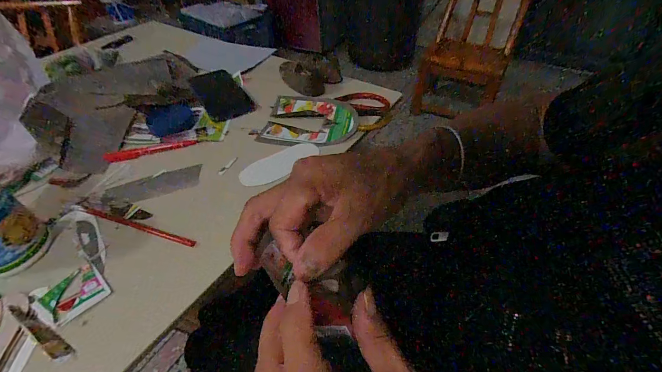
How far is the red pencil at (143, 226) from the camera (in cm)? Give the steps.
Opposite edges: (78, 206), (195, 245)
Actual span across the line of sight ≈ 15.2 cm
Span in pixels = √((195 - 78)² + (245 - 206)²) = 123 px
Focal length ≈ 310 px
Depth = focal length × actual span / span in pixels = 310 × 15.2 / 123 = 38.3 cm
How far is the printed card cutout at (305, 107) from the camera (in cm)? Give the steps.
Opposite edges: (267, 122), (357, 128)
Actual span across the line of sight ≈ 15.0 cm
Span in pixels = √((357 - 267)² + (128 - 122)²) = 90 px
Depth = focal length × actual span / span in pixels = 310 × 15.0 / 90 = 51.7 cm
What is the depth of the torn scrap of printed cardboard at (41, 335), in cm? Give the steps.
Opposite edges: (10, 304), (66, 357)
Actual span across the line of sight ≈ 7.1 cm
Span in pixels = √((66 - 10)² + (357 - 304)²) = 77 px
Depth = focal length × actual span / span in pixels = 310 × 7.1 / 77 = 28.6 cm
